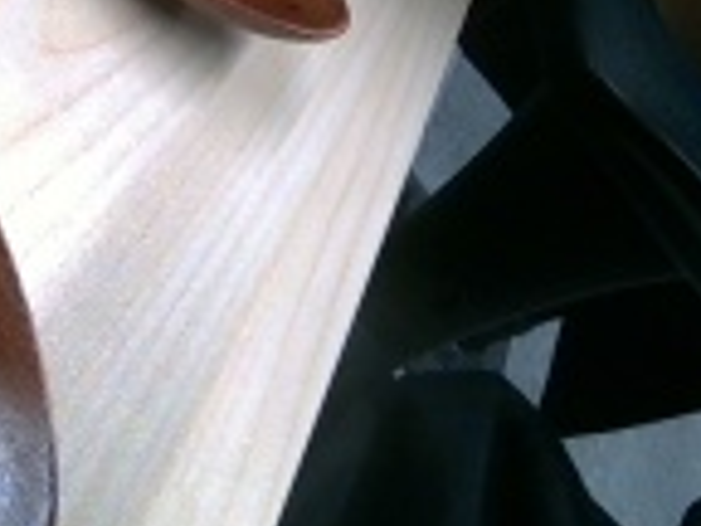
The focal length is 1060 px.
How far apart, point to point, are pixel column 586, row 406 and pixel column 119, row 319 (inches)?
52.2
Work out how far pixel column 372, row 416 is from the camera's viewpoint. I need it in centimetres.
27.8
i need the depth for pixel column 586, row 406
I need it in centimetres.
141.1
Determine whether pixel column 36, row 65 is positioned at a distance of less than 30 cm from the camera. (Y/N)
Y
